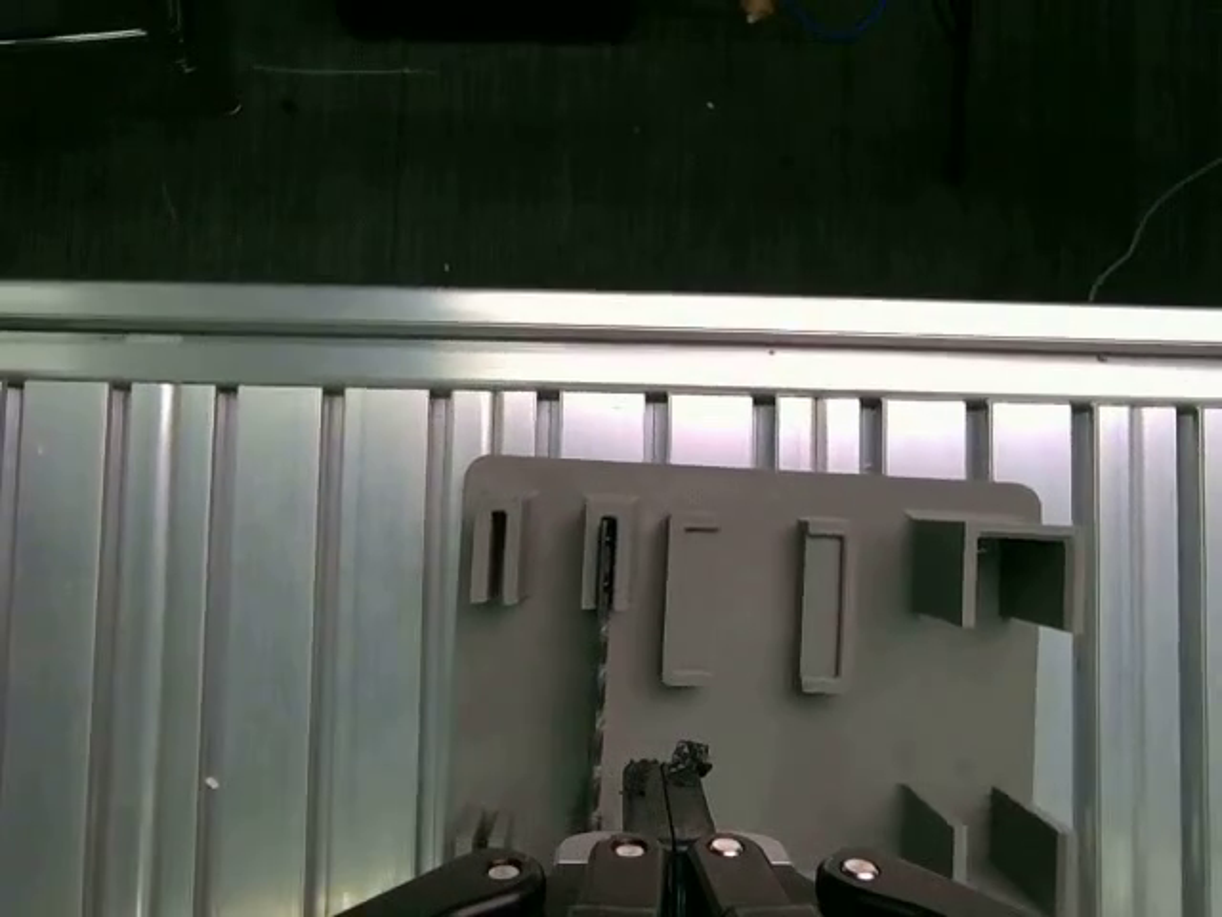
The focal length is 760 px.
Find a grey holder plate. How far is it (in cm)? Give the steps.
Position in the image: (829, 629)
Edges: (456, 668), (1034, 698)
Size in the image = √((1034 - 456)² + (698 - 668)²) = 579 px
Physical size ≈ 20.5 cm
Distance = focal length × physical size / size in the image = 760 × 20.5 / 579 = 26.9 cm
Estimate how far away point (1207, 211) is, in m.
1.12
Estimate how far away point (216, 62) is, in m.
1.09
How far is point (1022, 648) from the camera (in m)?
0.27
